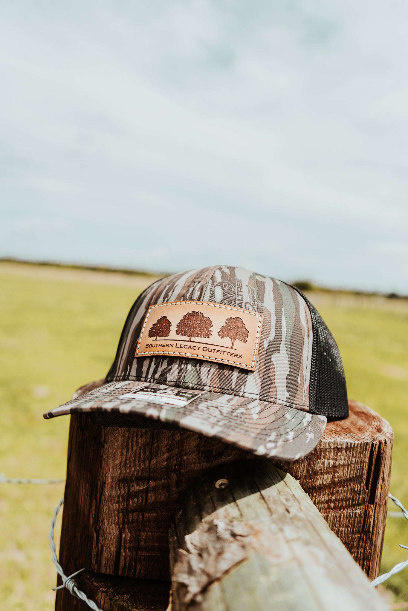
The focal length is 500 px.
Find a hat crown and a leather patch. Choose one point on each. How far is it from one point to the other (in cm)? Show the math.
Hat crown: pixel (224, 377), depth ≈ 38.3 cm
Leather patch: pixel (202, 333), depth ≈ 39.9 cm
Difference in the image plane ≈ 3.8 cm
Depth difference = 39.9 − 38.3 = 1.6 cm
Distance = √(difference in the image plane² + depth difference²) = √(3.8² + 1.6²) = 4.1 cm
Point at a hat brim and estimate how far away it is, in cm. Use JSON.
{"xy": [208, 416], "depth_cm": 32.5}
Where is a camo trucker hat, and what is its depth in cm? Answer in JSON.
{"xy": [225, 363], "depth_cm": 38.7}
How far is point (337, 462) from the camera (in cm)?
36.5
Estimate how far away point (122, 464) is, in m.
0.350
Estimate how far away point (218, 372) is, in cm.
38.6
